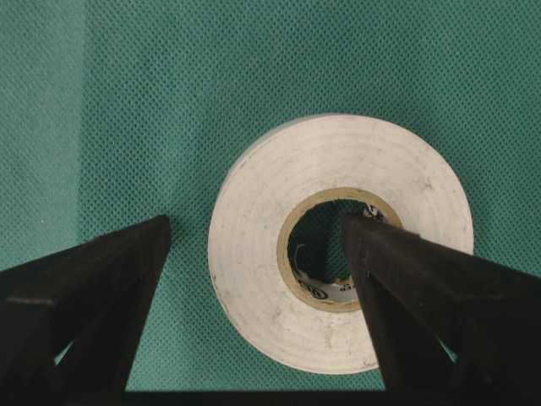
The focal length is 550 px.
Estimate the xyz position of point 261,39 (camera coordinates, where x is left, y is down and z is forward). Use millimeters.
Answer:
(1, -46, 148)

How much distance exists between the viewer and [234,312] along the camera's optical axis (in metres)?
0.149

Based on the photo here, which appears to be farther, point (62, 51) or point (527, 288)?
point (62, 51)

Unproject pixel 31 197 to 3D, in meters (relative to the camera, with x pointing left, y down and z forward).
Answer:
(0.066, -0.004, 0.155)

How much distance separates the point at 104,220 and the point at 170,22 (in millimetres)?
58

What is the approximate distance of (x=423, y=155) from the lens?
0.142m

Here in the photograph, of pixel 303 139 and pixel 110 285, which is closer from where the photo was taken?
pixel 110 285

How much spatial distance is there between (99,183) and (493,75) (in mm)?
115

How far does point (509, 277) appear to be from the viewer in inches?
3.85

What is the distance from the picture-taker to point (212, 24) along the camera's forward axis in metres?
0.147

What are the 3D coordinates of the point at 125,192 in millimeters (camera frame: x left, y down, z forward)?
(40, -5, 156)

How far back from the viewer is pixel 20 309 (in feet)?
0.283

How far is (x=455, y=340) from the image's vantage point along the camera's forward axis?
86 mm

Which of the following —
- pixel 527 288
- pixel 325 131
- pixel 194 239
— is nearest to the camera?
pixel 527 288

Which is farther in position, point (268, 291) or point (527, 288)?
point (268, 291)

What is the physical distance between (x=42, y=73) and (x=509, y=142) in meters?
0.132

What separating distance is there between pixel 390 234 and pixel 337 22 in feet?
0.200

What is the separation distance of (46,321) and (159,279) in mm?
78

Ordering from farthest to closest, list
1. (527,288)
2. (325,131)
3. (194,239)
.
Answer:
(194,239) > (325,131) > (527,288)

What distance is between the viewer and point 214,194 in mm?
158

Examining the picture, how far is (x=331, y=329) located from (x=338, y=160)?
1.85 inches

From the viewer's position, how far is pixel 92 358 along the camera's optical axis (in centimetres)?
12.0

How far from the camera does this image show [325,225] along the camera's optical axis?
6.34 inches
